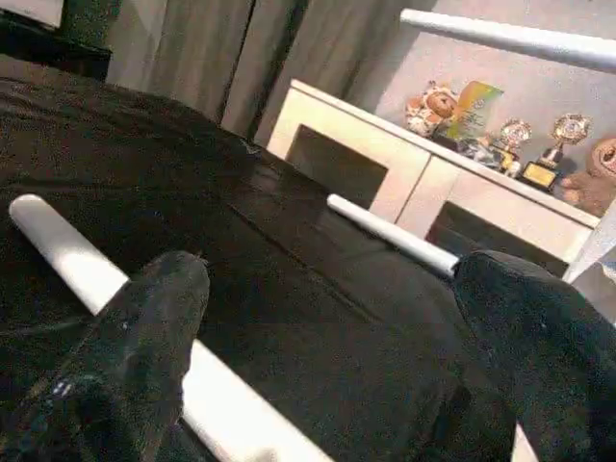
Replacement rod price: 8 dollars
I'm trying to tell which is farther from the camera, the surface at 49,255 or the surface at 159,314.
the surface at 49,255
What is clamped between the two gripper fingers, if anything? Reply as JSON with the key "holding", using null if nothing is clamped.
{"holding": null}
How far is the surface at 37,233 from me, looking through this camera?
around 253 mm
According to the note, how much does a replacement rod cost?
A replacement rod costs 8 dollars.
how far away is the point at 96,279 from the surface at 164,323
around 190 mm
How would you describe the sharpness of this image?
Somewhat soft and grainy
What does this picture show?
Two dark gripper fingers are spread open over a black covered surface with white rods, while a pale cabinet topped with trophies and soft toys stands behind.
